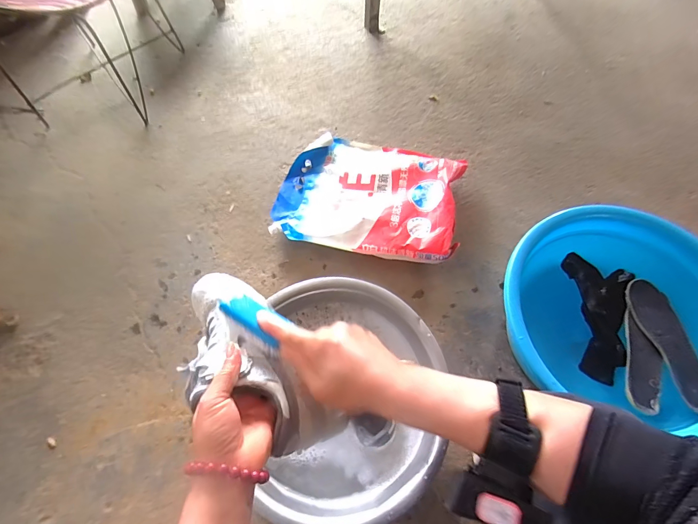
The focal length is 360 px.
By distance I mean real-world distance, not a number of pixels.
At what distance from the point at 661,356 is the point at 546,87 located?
36.96 inches

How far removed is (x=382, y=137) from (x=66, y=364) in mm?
997

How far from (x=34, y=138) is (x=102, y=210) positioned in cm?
36.8

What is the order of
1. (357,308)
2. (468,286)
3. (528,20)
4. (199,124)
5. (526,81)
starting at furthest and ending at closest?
(528,20) → (526,81) → (199,124) → (468,286) → (357,308)

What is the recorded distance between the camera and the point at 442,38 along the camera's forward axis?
1319mm

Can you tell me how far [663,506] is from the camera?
0.220 m

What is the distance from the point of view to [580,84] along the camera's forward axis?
1213 mm

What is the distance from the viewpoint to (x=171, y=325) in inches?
33.08

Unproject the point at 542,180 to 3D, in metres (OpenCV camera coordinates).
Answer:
(0.564, -0.235, 1.042)

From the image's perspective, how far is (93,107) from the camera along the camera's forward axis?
1128 millimetres

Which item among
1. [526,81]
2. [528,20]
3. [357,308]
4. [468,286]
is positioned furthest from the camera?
[528,20]

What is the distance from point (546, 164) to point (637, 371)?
634 millimetres

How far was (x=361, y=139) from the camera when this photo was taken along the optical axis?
1082 mm

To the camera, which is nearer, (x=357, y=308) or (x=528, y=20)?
(x=357, y=308)

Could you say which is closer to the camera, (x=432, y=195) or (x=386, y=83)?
(x=432, y=195)

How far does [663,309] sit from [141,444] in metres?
1.098

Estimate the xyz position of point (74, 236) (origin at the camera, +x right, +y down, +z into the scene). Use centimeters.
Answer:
(-70.6, -6.5, 92.3)

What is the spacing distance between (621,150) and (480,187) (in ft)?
1.571

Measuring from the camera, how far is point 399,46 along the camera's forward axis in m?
1.281

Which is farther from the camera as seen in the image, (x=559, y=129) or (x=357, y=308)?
(x=559, y=129)

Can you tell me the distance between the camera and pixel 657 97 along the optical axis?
1281mm

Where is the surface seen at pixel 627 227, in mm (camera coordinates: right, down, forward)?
(602, -75, 775)

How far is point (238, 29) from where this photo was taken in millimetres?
1284
